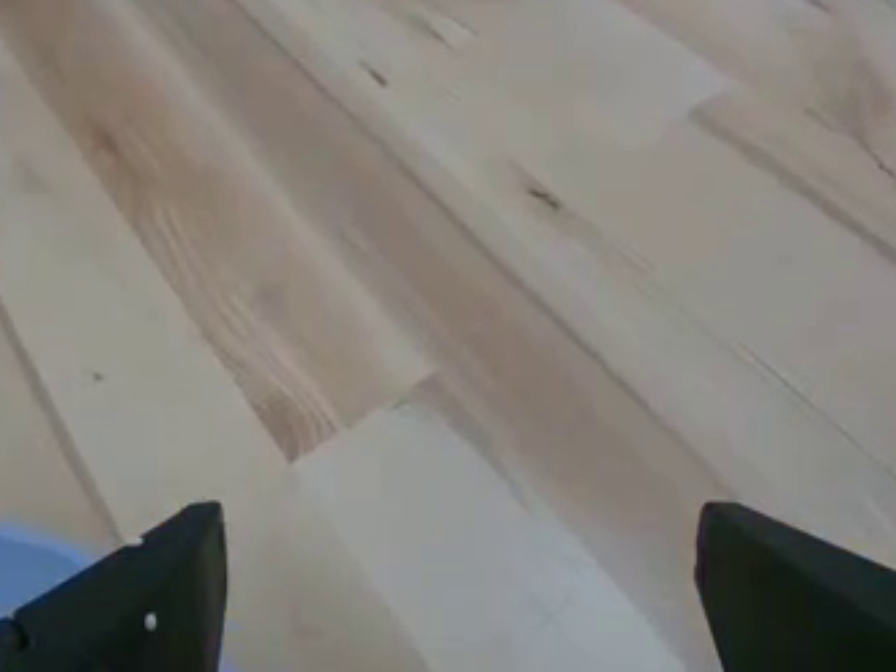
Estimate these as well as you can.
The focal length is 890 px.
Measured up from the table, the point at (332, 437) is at 0 millimetres.
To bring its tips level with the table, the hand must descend 91 millimetres.
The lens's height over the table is 194 millimetres.
